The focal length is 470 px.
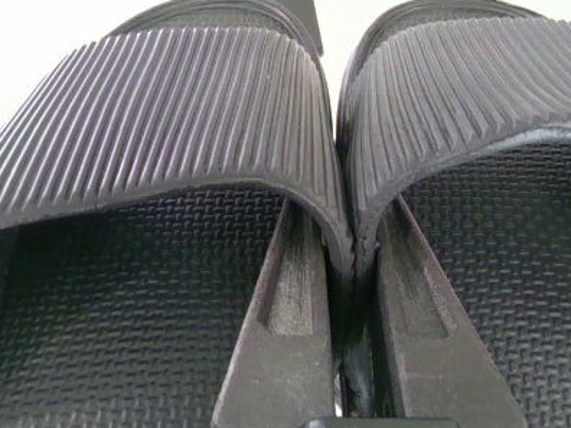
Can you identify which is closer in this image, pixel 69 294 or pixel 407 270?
pixel 407 270

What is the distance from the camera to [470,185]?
0.400 ft

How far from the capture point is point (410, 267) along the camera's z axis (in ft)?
0.242

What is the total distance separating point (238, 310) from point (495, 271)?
0.062 m

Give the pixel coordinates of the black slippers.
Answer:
[182, 146]

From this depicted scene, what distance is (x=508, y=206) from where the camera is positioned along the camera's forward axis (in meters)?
0.119

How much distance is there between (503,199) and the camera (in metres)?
0.120

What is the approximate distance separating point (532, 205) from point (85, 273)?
114 millimetres

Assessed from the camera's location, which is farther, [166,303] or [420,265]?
[166,303]

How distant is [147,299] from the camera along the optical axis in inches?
4.47

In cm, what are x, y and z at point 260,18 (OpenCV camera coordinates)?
(-0.7, -5.3, 12.9)

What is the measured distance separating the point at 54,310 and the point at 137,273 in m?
0.020

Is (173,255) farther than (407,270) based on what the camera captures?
Yes

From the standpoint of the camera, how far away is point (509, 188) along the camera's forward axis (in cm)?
12.2

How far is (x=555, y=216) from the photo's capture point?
118 mm

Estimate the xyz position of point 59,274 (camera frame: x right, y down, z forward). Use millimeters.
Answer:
(-54, 15, 117)

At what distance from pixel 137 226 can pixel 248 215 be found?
1.13 inches

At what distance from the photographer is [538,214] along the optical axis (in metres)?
0.118
